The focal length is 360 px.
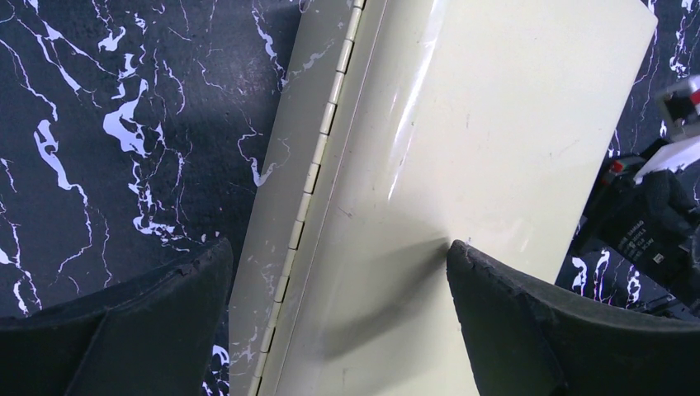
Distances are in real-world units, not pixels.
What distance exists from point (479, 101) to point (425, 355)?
0.369 ft

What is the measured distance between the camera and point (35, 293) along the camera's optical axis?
11.14 inches

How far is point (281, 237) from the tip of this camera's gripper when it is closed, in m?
0.03

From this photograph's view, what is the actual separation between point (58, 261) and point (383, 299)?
28.2cm

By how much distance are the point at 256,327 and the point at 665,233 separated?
0.941 feet

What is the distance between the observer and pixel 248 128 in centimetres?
30.0

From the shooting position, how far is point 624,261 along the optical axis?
48.3 centimetres

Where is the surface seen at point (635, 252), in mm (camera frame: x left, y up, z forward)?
(-223, -39, 269)

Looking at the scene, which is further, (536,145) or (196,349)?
(536,145)

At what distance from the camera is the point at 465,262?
0.13 meters

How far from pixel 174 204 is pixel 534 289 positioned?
0.28 m

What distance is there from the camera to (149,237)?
0.978ft

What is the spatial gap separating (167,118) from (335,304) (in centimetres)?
22.6

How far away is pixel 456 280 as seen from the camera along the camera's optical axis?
0.455 feet

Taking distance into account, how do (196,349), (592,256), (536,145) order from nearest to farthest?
(196,349) → (536,145) → (592,256)

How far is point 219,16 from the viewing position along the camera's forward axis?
27.4 centimetres

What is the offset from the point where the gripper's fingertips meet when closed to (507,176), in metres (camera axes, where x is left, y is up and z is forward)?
(-0.074, 0.029, 0.006)

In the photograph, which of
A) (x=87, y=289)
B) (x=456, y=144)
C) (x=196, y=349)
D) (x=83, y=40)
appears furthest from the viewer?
(x=87, y=289)

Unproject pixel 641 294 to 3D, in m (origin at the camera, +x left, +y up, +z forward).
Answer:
(-0.434, -0.136, 0.512)

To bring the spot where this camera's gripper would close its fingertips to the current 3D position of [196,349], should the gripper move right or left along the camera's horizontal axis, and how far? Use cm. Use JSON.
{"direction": "left", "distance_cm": 4.3}

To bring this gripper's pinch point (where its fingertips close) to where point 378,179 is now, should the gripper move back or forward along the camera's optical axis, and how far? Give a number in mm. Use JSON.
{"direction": "back", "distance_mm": 22}

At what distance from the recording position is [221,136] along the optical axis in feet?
0.97

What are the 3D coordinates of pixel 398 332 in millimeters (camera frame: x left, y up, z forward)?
(-23, -55, 151)

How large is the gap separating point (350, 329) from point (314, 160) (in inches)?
2.71

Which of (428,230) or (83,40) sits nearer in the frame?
(428,230)

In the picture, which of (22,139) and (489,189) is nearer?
(489,189)

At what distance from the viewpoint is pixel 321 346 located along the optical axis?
13.7cm
